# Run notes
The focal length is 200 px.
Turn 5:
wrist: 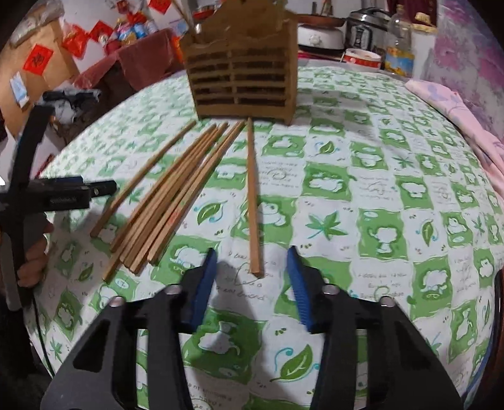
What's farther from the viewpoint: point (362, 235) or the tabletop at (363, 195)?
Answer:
the tabletop at (363, 195)
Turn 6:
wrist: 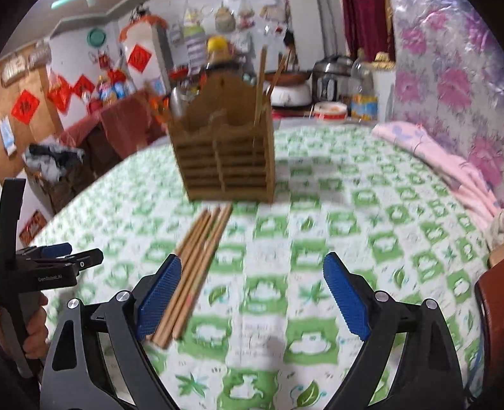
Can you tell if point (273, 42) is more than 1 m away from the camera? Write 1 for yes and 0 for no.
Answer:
1
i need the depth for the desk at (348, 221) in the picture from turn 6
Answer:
approx. 0.229 m
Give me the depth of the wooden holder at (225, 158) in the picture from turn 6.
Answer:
approx. 0.263 m
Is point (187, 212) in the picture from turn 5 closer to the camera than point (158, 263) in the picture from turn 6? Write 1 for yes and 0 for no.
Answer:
1
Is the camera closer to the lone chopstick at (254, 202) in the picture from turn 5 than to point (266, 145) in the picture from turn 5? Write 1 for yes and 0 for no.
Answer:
1
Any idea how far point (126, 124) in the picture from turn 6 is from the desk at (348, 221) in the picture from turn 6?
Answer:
approx. 2.014 m
